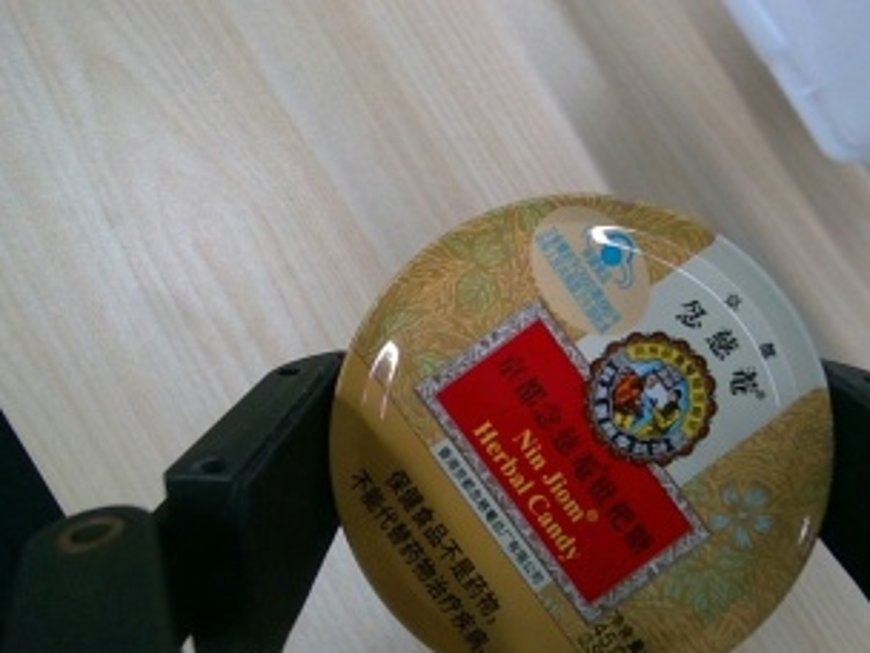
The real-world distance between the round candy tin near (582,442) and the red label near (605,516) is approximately 0.9 cm.
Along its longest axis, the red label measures 3.1 cm.
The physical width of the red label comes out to 1.2 cm.
